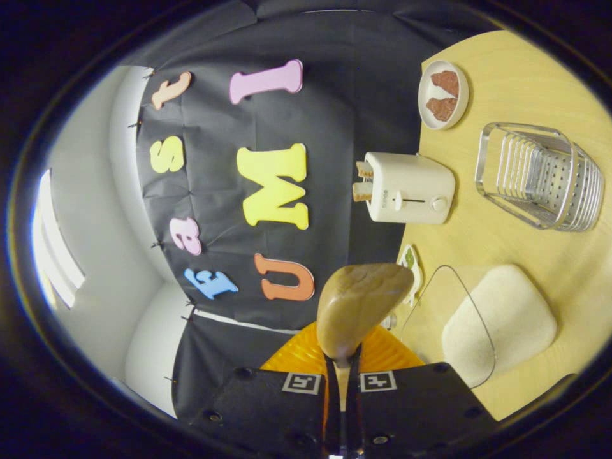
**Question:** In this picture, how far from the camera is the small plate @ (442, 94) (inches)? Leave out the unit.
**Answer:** 11.6

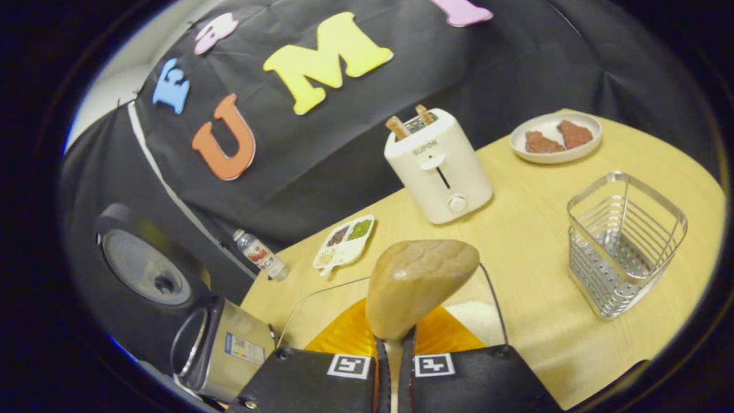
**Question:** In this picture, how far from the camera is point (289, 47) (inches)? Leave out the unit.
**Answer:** 20.5

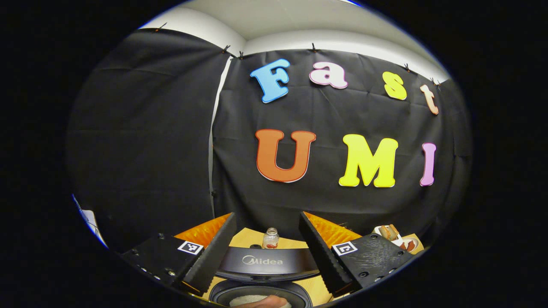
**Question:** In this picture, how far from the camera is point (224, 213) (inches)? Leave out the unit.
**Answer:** 30.3

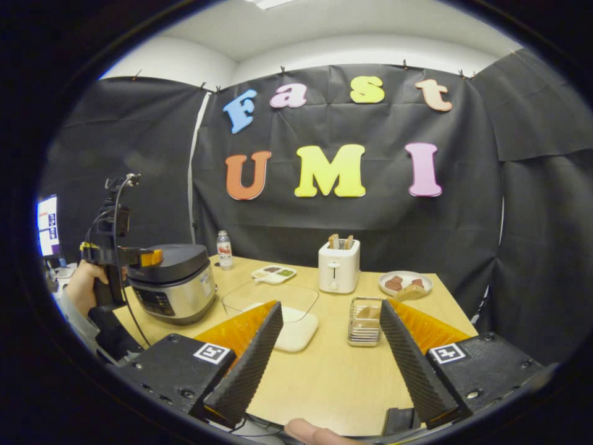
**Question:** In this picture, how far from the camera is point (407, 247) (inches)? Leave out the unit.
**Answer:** 32.0

